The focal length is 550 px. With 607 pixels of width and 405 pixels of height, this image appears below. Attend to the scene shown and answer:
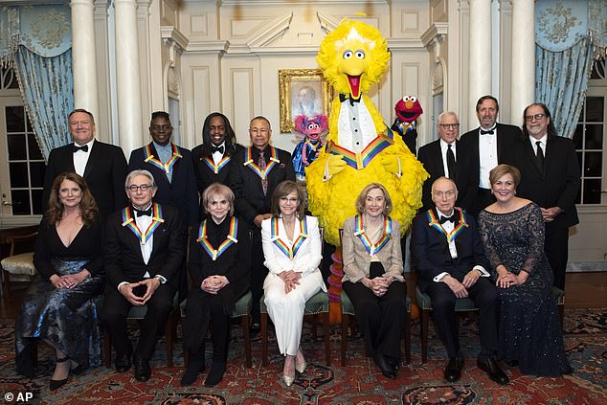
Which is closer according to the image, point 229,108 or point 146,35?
point 146,35

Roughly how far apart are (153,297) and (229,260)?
504mm

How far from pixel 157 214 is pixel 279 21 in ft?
11.1

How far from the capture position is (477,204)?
4137mm

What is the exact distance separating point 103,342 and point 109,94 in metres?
2.45

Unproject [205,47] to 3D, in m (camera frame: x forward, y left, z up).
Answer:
(6.01, 1.07, 1.69)

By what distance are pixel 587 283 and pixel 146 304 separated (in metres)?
4.28

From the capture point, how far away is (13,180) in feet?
20.5

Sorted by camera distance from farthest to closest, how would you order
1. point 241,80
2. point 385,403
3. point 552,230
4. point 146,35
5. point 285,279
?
point 241,80
point 146,35
point 552,230
point 285,279
point 385,403

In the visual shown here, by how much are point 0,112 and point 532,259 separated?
18.7 ft

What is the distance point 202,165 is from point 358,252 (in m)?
1.37

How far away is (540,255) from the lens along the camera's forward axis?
10.9 ft

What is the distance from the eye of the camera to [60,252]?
136 inches

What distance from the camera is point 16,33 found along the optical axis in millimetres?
5289

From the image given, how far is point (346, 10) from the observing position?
20.4 feet

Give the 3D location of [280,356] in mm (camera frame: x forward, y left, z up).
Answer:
(3561, 152, -997)

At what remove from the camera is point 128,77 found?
486cm

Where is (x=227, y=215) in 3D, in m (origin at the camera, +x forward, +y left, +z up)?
(3.56, 0.49, -0.09)

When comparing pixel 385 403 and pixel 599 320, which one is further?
pixel 599 320

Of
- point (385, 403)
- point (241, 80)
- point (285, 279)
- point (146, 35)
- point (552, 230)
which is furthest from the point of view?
point (241, 80)

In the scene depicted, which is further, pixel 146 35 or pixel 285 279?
pixel 146 35

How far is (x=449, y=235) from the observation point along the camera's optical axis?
3.45 metres

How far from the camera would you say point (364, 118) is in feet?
12.4
